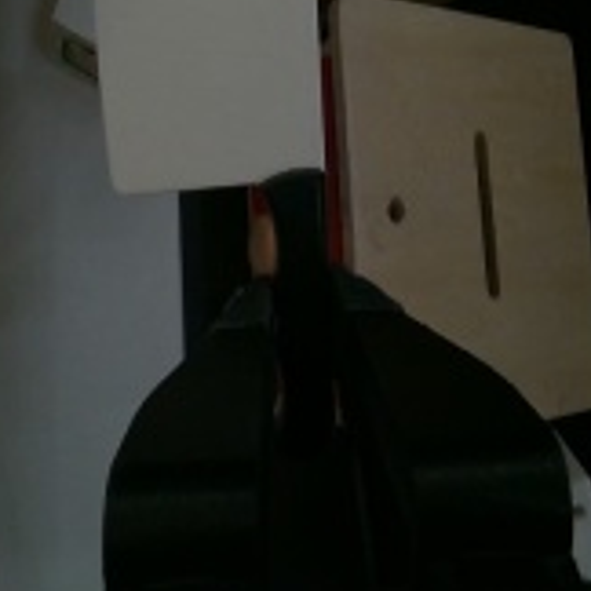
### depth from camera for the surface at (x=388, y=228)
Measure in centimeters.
27.9 cm

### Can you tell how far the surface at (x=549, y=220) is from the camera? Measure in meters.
0.335 m

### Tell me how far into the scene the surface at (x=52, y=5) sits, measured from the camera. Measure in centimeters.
27.9 cm

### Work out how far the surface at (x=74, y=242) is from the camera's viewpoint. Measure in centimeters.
27.6 cm

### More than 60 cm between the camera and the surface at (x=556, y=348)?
Nope

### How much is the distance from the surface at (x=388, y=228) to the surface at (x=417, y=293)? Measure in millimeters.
29 mm

